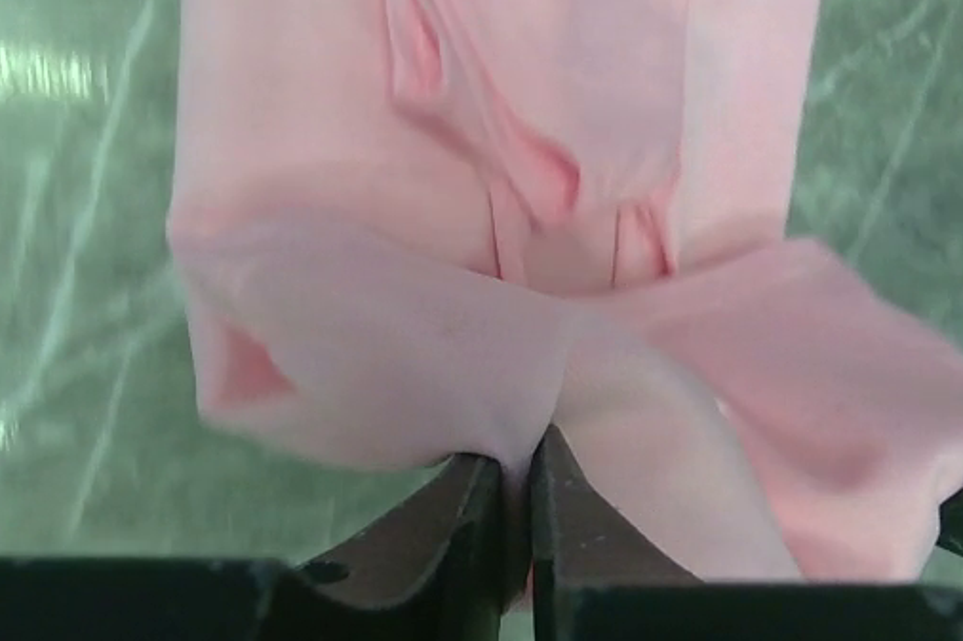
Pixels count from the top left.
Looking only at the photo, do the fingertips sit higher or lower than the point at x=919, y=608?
The fingertips are higher in the photo.
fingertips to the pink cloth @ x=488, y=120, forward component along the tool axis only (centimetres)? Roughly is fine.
Around 13 cm forward.
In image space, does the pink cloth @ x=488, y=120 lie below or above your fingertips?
The pink cloth @ x=488, y=120 appears above the fingertips in the image.
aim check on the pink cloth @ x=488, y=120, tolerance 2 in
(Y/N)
Y
